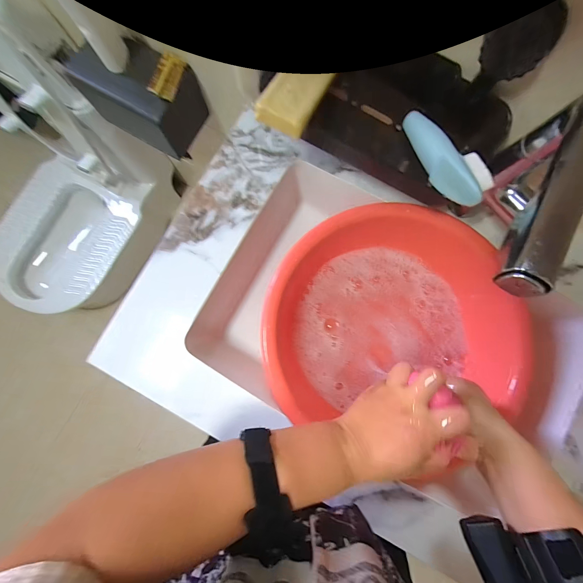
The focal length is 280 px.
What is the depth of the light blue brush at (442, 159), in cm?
31.7
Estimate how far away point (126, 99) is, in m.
0.482
